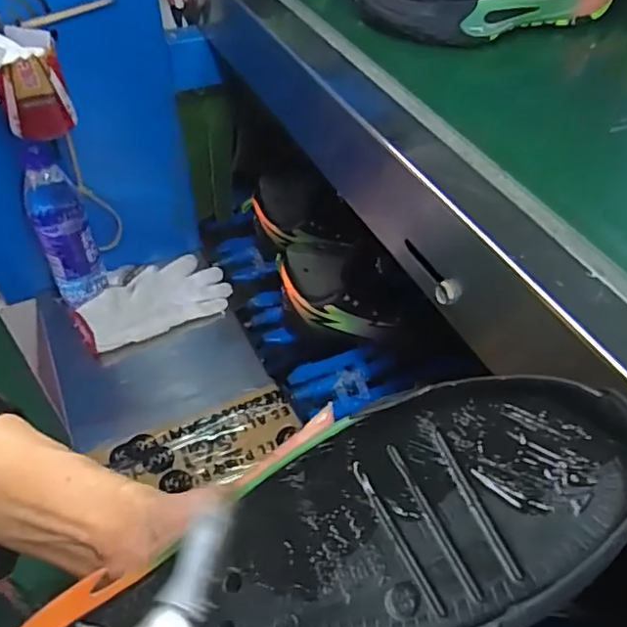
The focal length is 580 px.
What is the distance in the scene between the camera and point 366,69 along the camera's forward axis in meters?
0.46

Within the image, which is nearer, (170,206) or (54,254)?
(54,254)

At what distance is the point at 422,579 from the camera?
0.23 metres

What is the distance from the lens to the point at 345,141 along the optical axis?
1.463 ft

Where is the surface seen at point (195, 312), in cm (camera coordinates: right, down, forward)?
(-16.0, -0.1, 78.7)

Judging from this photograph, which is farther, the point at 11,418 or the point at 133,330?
the point at 133,330

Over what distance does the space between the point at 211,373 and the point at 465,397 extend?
56.1 cm

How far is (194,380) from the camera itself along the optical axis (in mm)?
758

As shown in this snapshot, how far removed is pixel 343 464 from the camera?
0.26 meters

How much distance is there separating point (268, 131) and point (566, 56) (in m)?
0.42

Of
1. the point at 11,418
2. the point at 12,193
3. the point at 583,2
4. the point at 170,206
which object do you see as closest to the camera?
the point at 11,418

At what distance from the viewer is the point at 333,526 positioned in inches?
9.88

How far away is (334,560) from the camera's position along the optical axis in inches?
9.56

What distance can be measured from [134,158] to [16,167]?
174 mm

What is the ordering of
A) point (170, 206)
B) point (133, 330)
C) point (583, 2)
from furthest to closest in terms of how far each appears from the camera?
point (170, 206) > point (133, 330) > point (583, 2)

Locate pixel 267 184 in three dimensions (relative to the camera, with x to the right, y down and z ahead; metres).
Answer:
(-0.067, -0.188, 0.853)

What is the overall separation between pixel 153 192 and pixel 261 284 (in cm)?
20.2

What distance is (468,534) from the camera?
23.0 centimetres

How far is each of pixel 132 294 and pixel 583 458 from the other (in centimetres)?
67.0

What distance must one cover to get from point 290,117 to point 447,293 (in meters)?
0.25

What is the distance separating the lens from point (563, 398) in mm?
228

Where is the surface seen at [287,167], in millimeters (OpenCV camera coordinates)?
(-38, -211, 845)

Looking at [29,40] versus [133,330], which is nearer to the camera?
[29,40]
